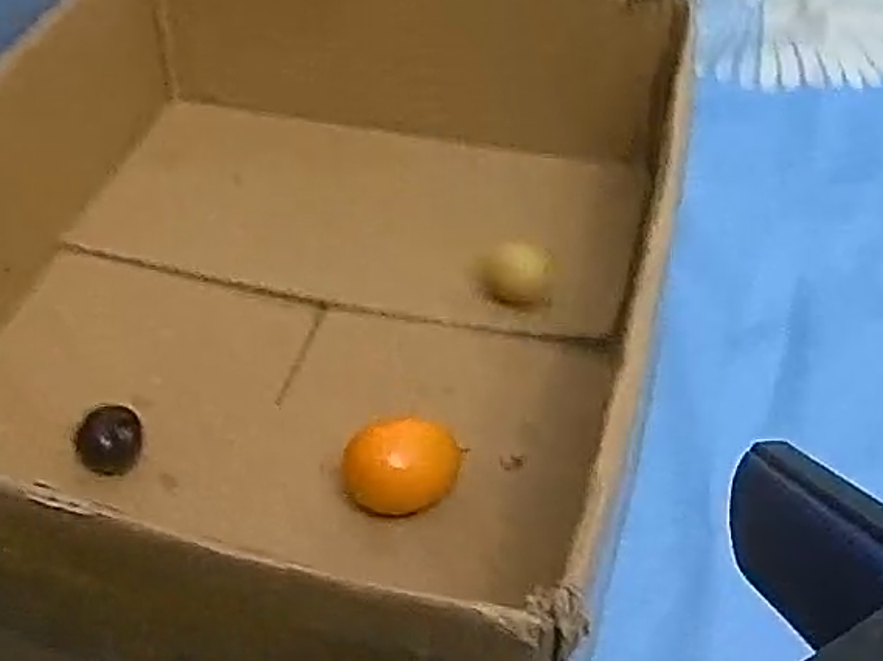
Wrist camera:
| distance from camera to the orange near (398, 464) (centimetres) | 39.2 |
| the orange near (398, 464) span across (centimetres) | 4.1 |
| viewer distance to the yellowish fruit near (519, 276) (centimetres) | 49.5 |
